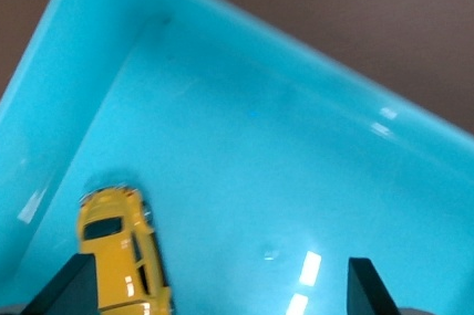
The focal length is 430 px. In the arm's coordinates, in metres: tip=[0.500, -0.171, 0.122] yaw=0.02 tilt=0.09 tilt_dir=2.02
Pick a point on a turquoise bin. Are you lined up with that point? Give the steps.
Turquoise bin: at (271, 159)
Going straight down, the gripper lands at: (244, 190)
Error right in the image ~ 0.019 m
Error up in the image ~ 0.023 m
Image right, in the arm's axes = (cos(yaw), sin(yaw)) = (cos(0.02), sin(0.02)) = (1.000, 0.020)
Image up, in the arm's axes = (-sin(yaw), cos(yaw)) = (-0.020, 1.000)
Move = error right * image right + error up * image up = 0.019 * (1.000, 0.020) + 0.023 * (-0.020, 1.000) = (0.019, 0.023) m
Goal = tip + move = (0.500, -0.171) + (0.019, 0.023) = (0.519, -0.148) m
Length of the move = sqrt(0.019**2 + 0.023**2) = 0.030 m
Lined up (within 0.02 m)? 0.030 >= 0.02, so no
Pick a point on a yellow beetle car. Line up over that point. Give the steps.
Yellow beetle car: at (114, 226)
Going straight down, the gripper lands at: (244, 190)
Error right in the image ~ -0.081 m
Error up in the image ~ -0.014 m
Image right, in the arm's axes = (cos(yaw), sin(yaw)) = (cos(0.02), sin(0.02)) = (1.000, 0.020)
Image up, in the arm's axes = (-sin(yaw), cos(yaw)) = (-0.020, 1.000)
Move = error right * image right + error up * image up = -0.081 * (1.000, 0.020) + (-0.014) * (-0.020, 1.000) = (-0.081, -0.016) m
Goal = tip + move = (0.500, -0.171) + (-0.081, -0.016) = (0.419, -0.187) m
Length of the move = sqrt((-0.081)**2 + (-0.016)**2) = 0.083 m
Lined up already (within 0.02 m)? 0.083 >= 0.02, so no
